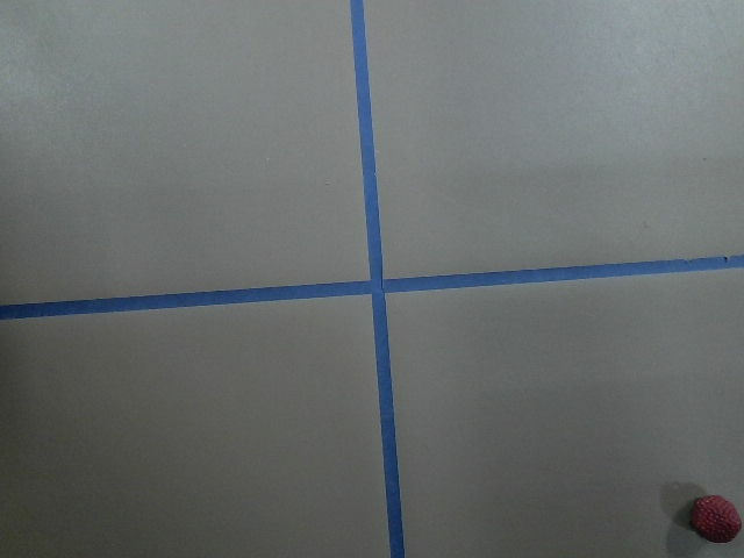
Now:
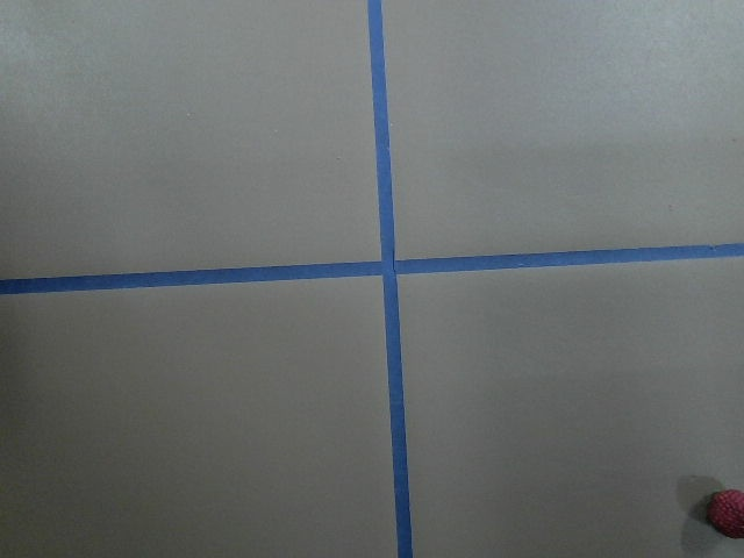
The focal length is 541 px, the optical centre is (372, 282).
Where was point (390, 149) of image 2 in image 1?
[376, 174]
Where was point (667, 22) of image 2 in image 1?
[637, 49]
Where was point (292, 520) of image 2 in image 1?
[288, 532]
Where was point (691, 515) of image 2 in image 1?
[674, 521]
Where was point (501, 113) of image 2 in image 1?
[481, 138]
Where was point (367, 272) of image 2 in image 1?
[357, 291]
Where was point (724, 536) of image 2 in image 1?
[707, 541]
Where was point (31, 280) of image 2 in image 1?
[37, 305]
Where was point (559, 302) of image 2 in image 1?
[541, 317]
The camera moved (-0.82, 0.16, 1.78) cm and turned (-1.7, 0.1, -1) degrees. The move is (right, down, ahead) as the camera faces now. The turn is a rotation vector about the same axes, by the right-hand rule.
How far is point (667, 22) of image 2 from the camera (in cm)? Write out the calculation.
Same point in image 1: (637, 49)
Lens distortion: small
Without the rotation = (637, 49) rotated by (1.7, -0.1, 1) degrees = (644, 35)
Shift in x = 644 - 667 = -23 px
Pixels from centre = 644 - 372 = 272 px
Depth = (focal length * move right - pixels from centre * move ahead) / shift = (541 * (-0.82) - 272 * 1.78) / (-23) = (-443.62 - 484.16) / (-23) = -927.78 / (-23) = 40.3 cm
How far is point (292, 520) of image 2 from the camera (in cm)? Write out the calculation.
Same point in image 1: (288, 532)
Lens distortion: small
Without the rotation = (288, 532) rotated by (1.7, -0.1, 1) degrees = (284, 511)
Shift in y = 511 - 520 = -9 px, too small to triangulate
Depth by eye: about 36.4 cm
